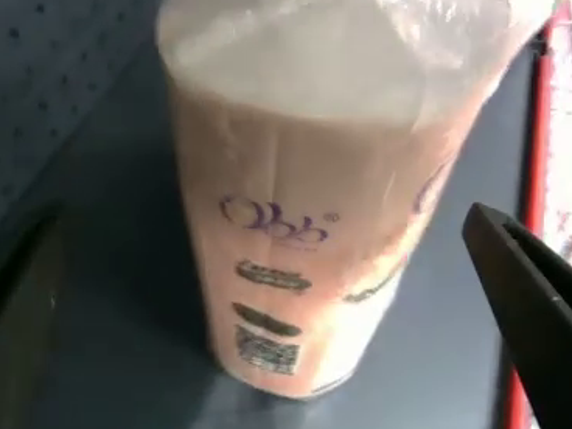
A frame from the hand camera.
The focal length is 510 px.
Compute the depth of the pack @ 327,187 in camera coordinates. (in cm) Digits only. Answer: 11.3
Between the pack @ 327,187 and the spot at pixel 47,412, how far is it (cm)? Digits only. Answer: 20.2
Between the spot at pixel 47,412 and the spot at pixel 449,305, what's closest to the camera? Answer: spot at pixel 47,412
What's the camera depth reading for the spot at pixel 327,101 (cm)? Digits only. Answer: 10.0
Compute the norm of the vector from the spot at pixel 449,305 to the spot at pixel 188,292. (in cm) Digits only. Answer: 14.2
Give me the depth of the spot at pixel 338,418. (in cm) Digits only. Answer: 24.3
